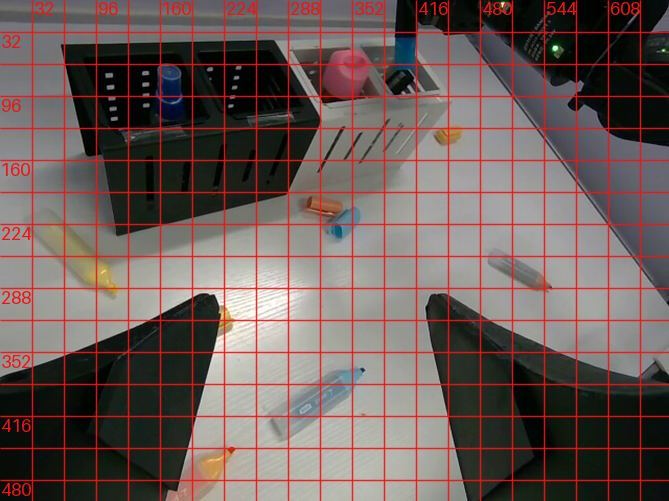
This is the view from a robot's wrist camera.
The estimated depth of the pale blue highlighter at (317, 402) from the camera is 375 mm.
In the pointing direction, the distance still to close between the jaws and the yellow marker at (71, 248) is 153 mm.
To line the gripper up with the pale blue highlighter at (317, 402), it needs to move 13 mm left.
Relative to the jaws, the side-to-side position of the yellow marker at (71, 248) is 232 mm left.
